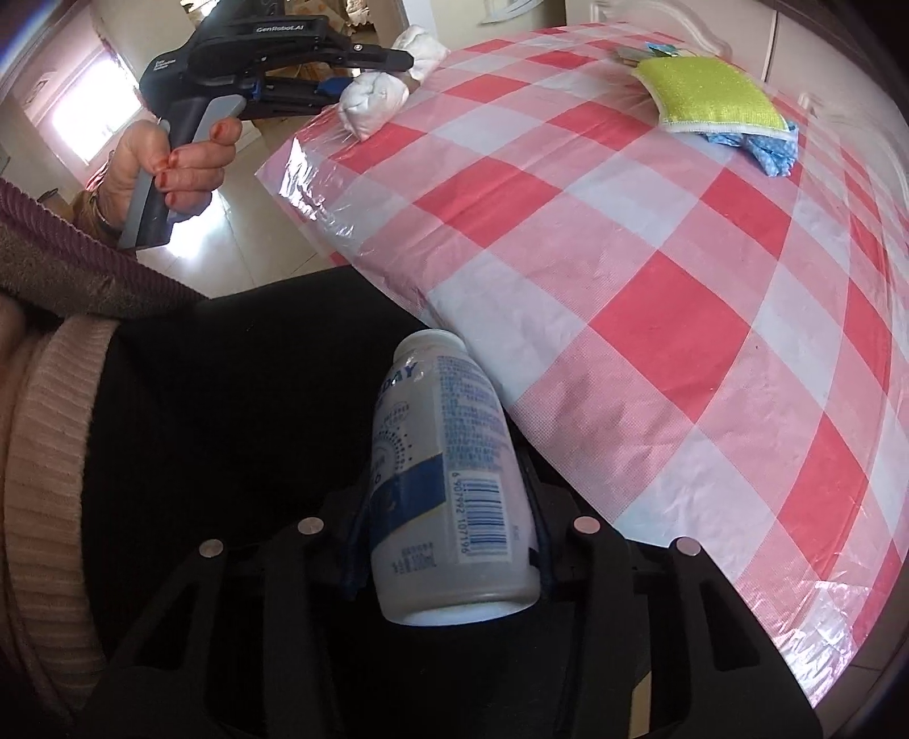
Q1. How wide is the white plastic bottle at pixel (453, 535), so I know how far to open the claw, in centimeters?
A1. 4.3

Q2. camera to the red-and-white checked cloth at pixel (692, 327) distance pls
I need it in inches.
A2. 4.6

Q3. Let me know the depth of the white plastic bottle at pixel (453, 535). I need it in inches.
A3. 3.1

